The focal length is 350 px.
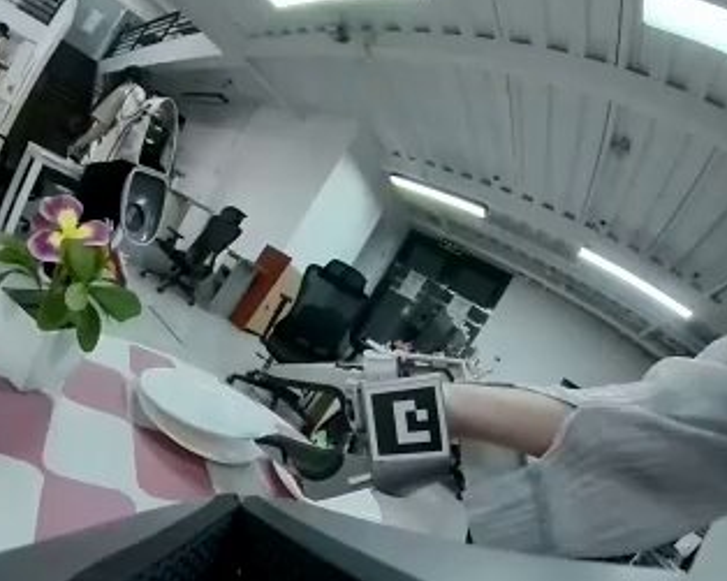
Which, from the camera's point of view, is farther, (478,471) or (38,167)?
(38,167)

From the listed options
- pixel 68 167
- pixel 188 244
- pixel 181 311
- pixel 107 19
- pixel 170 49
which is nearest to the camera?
pixel 68 167

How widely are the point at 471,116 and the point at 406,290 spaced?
2639 mm

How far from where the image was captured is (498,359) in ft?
15.788

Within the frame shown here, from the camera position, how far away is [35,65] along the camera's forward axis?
2.834m

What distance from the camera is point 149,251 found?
3.495 metres

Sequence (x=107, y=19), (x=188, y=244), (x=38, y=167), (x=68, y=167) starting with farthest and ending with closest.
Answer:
(x=107, y=19) > (x=188, y=244) > (x=68, y=167) > (x=38, y=167)

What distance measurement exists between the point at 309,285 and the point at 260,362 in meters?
1.055

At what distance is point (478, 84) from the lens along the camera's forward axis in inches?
108.71

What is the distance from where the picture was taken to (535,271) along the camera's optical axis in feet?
15.778

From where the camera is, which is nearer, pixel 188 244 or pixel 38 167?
pixel 38 167

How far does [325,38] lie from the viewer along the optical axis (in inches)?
112.78

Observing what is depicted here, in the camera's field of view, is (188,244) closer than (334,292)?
No

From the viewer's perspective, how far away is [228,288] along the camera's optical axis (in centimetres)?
359.3

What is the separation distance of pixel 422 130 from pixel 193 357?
10.760ft

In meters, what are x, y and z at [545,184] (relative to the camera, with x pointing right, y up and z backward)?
(1.817, 1.040, -3.519)

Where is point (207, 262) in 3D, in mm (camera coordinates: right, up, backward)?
(-1560, 315, -3328)

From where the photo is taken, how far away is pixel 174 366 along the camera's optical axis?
1.330ft

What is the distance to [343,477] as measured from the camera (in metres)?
0.254

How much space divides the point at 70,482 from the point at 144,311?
102.92 inches

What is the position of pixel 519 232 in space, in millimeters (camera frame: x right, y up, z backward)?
(1972, 728, -4575)

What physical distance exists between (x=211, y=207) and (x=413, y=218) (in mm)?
2907

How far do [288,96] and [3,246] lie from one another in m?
4.858
